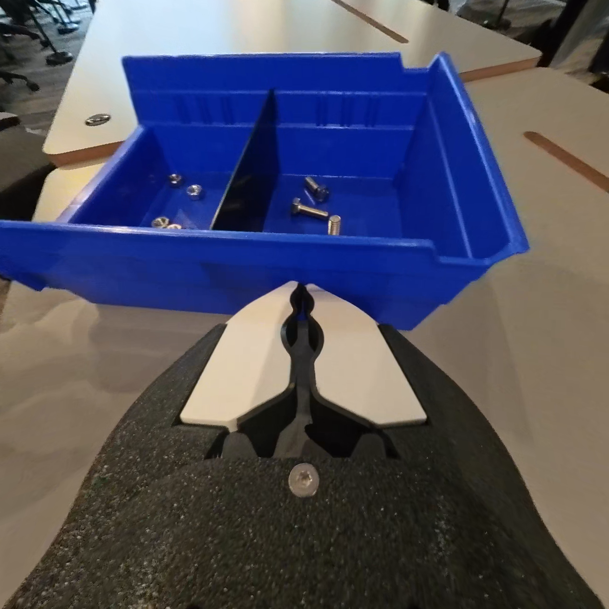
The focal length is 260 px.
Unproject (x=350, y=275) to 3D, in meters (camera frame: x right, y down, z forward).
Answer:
(0.023, -0.014, 0.126)

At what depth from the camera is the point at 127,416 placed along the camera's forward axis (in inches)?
2.50

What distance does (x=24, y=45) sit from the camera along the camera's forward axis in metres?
2.79

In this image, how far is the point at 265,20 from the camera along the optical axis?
57.1 centimetres

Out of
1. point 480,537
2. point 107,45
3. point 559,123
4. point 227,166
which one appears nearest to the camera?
point 480,537

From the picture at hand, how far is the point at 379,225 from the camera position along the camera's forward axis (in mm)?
249

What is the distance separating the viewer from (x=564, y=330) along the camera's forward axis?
0.622 feet

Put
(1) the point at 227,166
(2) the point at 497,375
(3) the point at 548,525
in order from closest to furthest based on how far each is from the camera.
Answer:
(3) the point at 548,525, (2) the point at 497,375, (1) the point at 227,166

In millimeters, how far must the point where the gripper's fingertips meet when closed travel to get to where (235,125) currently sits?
218

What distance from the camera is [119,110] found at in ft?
1.23

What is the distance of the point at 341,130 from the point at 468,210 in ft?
0.57

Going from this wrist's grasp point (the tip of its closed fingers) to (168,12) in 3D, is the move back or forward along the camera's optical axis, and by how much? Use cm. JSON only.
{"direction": "forward", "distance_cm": 49.6}

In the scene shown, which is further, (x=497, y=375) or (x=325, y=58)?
(x=325, y=58)

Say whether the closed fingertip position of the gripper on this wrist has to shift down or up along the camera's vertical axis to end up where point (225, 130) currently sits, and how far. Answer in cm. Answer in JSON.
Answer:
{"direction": "up", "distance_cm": 16.9}

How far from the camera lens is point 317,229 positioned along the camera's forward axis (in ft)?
0.81

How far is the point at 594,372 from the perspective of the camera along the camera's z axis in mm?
174

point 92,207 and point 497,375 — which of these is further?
point 92,207

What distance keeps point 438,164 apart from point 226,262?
0.534 ft

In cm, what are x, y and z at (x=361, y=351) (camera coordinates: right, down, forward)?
(1.9, 1.5, 8.3)

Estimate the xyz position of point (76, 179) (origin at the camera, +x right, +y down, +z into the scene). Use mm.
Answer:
(-276, -152, 310)

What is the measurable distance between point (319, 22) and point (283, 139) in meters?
0.53

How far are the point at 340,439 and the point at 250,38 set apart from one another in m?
0.73

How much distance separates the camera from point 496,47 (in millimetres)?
434

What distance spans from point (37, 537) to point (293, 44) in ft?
2.37

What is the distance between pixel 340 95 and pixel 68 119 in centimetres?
40.3

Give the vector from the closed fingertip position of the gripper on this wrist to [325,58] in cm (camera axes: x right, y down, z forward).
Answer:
(1.7, -19.3, 6.9)

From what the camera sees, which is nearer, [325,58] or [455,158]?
[455,158]
